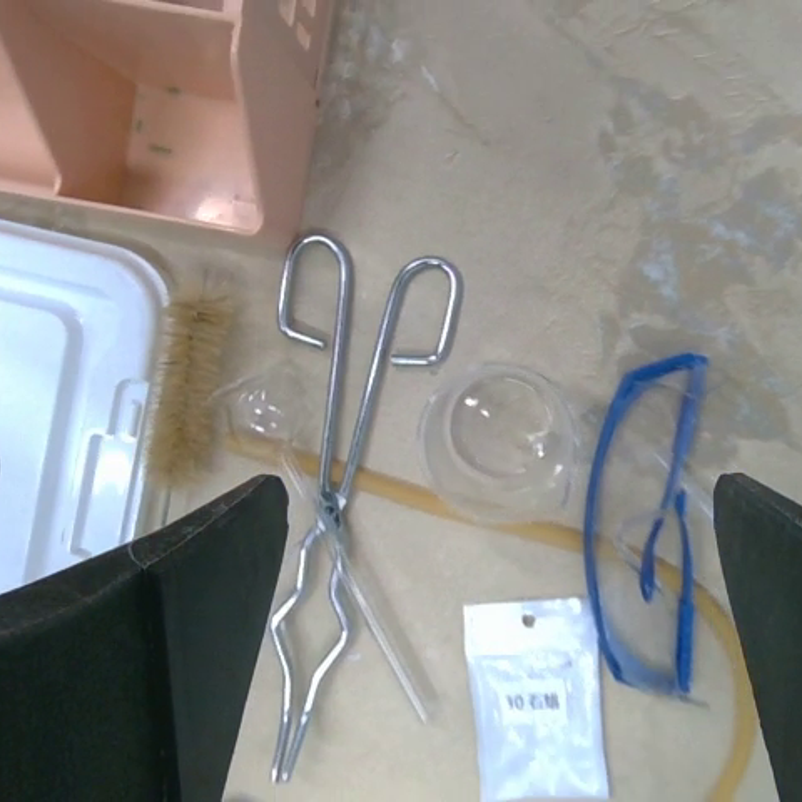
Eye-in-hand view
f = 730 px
### From the camera's view, which way should the gripper move to reach the tan rubber tube: left or right?
left

### If the photo is flipped horizontally, on which side of the tan rubber tube would the small packet near (530, 639) appear: right or left?
left

### Viewed upside down, would the small packet near (530, 639) look lower in the photo than the tan rubber tube?
no

